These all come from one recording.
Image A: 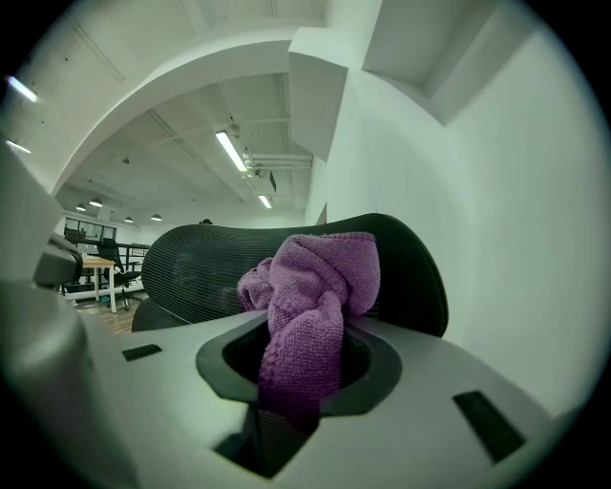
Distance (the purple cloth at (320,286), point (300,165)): 292 centimeters
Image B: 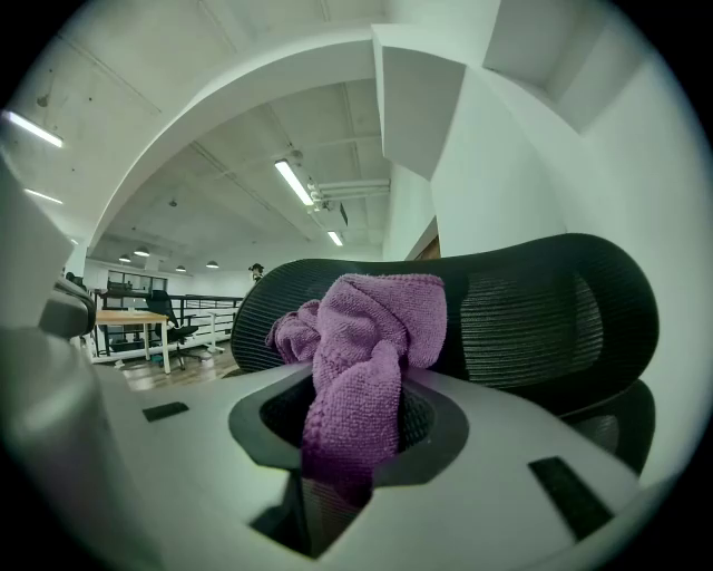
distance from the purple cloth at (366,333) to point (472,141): 41 centimeters
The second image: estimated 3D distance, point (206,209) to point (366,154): 395 centimeters
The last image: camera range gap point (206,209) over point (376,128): 151 centimeters
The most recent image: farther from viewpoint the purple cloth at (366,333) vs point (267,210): point (267,210)
